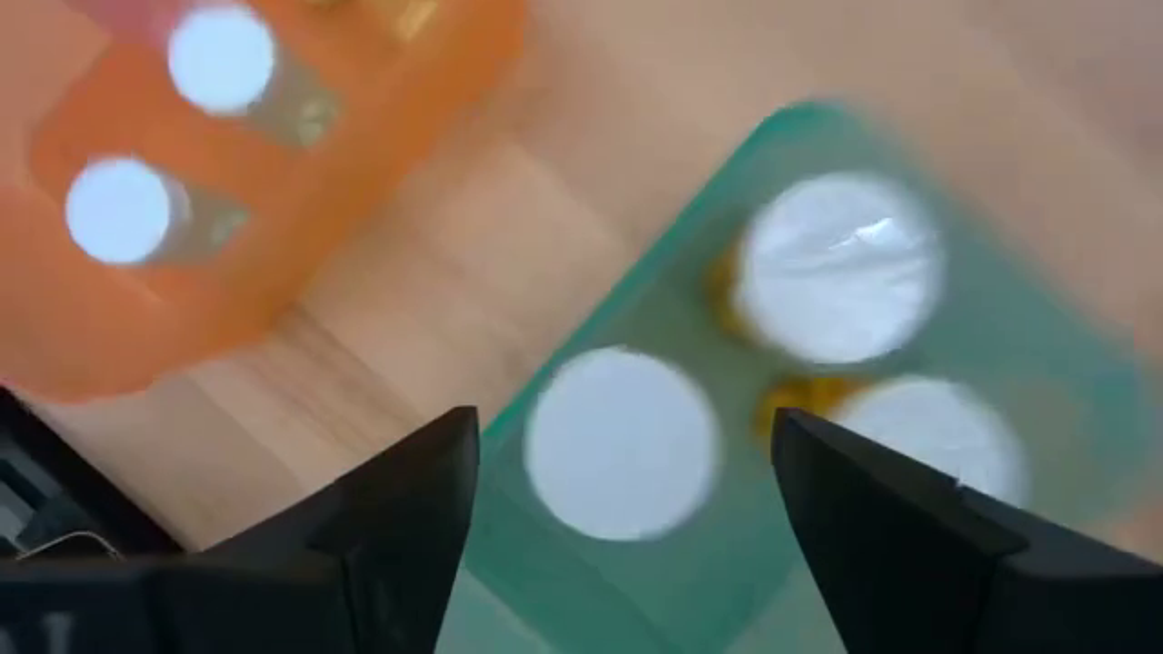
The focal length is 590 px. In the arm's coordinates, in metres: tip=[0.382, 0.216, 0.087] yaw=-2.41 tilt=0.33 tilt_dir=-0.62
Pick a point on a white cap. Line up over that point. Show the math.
White cap: pixel (624, 427)
Going straight down, the gripper lands at: (634, 401)
Offset right in the image: about -0.003 m
Offset up in the image: about -0.006 m
Image right, in the arm's axes = (cos(yaw), sin(yaw)) = (cos(-2.41), sin(-2.41)) = (-0.744, -0.668)
Image up, in the arm's axes = (-sin(yaw), cos(yaw)) = (0.668, -0.744)
Move = offset right * image right + offset up * image up = -0.003 * (-0.744, -0.668) + (-0.006) * (0.668, -0.744) = (-0.002, 0.006) m
New position = tip + move = (0.382, 0.216) + (-0.002, 0.006) = (0.380, 0.222) m
Distance to move = sqrt((-0.002)^2 + 0.006^2) = 0.006 m
Lined up before the move (within 0.02 m)? 0.006 < 0.02, so yes
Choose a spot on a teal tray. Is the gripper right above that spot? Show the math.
Teal tray: pixel (676, 593)
Going straight down, the gripper lands at: (634, 401)
Offset right in the image: about 0.017 m
Offset up in the image: about -0.078 m
Image right, in the arm's axes = (cos(yaw), sin(yaw)) = (cos(-2.41), sin(-2.41)) = (-0.744, -0.668)
Image up, in the arm's axes = (-sin(yaw), cos(yaw)) = (0.668, -0.744)
Move = offset right * image right + offset up * image up = 0.017 * (-0.744, -0.668) + (-0.078) * (0.668, -0.744) = (-0.065, 0.047) m
New position = tip + move = (0.382, 0.216) + (-0.065, 0.047) = (0.317, 0.263) m
Distance to move = sqrt((-0.065)^2 + 0.047^2) = 0.080 m
Lined up (within 0.02 m)? 0.080 >= 0.02, so no
